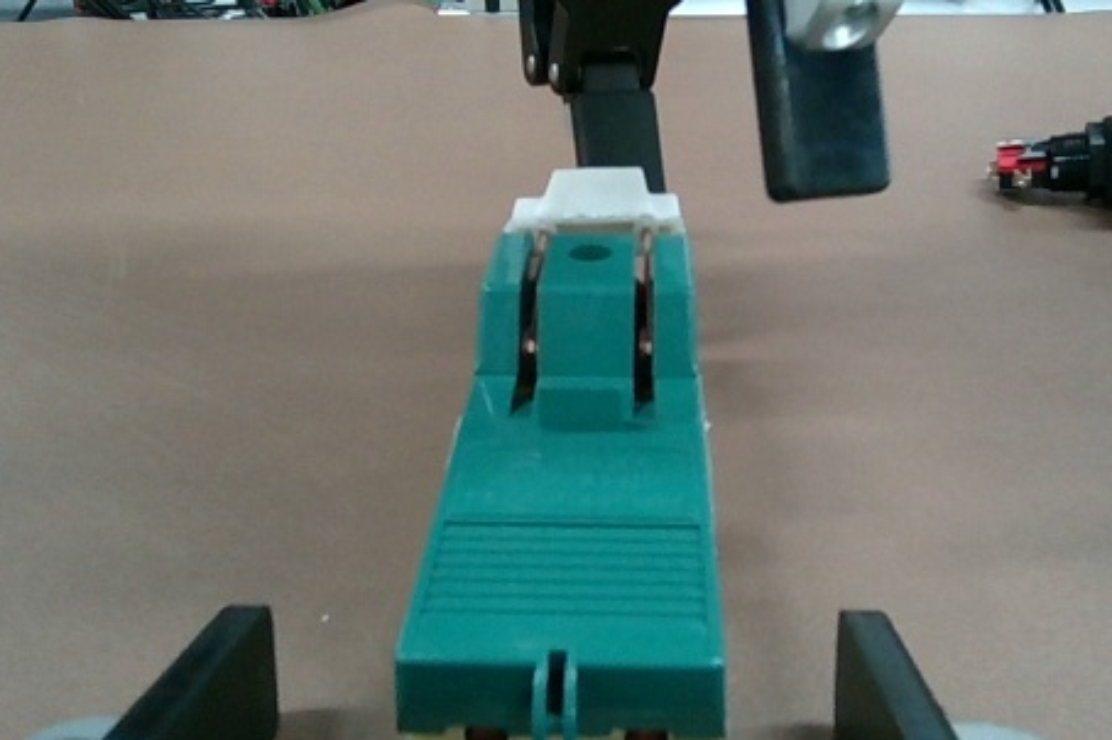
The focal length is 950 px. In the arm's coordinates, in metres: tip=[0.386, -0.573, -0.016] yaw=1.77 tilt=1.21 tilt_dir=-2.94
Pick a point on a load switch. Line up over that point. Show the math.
Load switch: pixel (574, 528)
Where the gripper would land: (557, 666)
Offset right in the image ≈ 0.004 m
Offset up in the image ≈ -0.005 m (as if seen from straight overhead; perspective puts the point's pixel above the landing spot)
Image right, in the arm's axes = (cos(yaw), sin(yaw)) = (cos(1.77), sin(1.77)) = (-0.198, 0.980)
Image up, in the arm's axes = (-sin(yaw), cos(yaw)) = (-0.980, -0.198)
Move = offset right × image right + offset up × image up = 0.004 × (-0.198, 0.980) + (-0.005) × (-0.980, -0.198) = (0.004, 0.005) m
Goal = tip + move = (0.386, -0.573) + (0.004, 0.005) = (0.390, -0.568) m
Length of the move = √(0.004² + 0.005²) = 0.006 m
Lined up before moving (within 0.02 m)? 0.006 < 0.02, so yes
